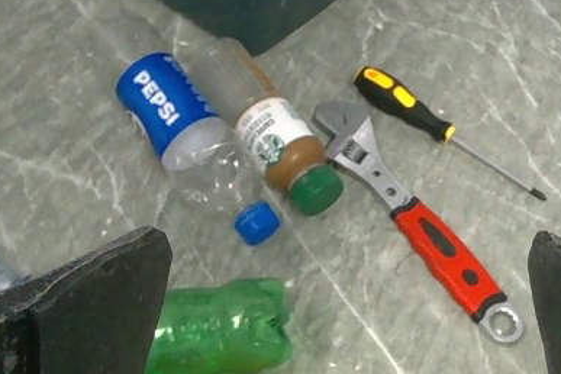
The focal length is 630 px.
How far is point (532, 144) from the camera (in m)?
0.582
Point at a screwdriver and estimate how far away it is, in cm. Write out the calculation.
Position in the image: (380, 86)
Edge pixels: (358, 74), (545, 199)
Apparent size = sqrt((545 - 358)^2 + (199 - 74)^2) = 225 px
Actual size ≈ 19.8 cm
Distance from the camera = focal length * actual size / apparent size = 630 * 19.8 / 225 = 55.4 cm
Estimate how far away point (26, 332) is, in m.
0.088
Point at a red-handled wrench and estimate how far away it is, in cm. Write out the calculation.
Position in the image: (341, 118)
Edge pixels: (324, 103), (504, 343)
Apparent size = sqrt((504 - 324)^2 + (343 - 103)^2) = 300 px
Actual size ≈ 25.0 cm
Distance from the camera = focal length * actual size / apparent size = 630 * 25.0 / 300 = 52.5 cm
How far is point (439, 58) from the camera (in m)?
0.629
